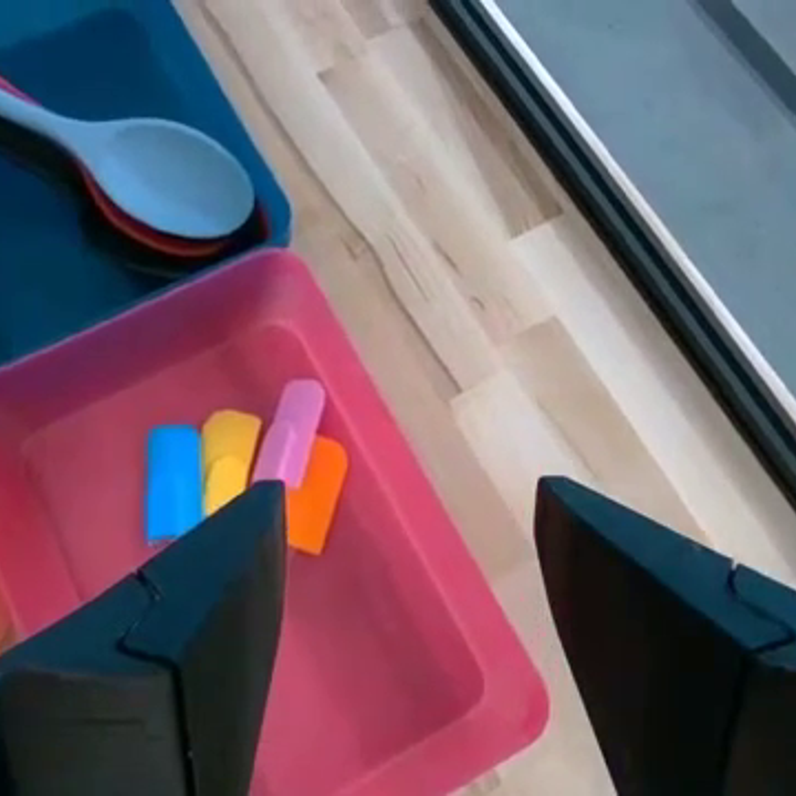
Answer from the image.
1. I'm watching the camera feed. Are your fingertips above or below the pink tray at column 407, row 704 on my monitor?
above
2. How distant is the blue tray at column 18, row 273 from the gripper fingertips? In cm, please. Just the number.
38
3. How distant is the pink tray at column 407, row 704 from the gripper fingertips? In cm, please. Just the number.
28
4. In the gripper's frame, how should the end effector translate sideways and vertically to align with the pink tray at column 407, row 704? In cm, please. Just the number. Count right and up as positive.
[1, -22]
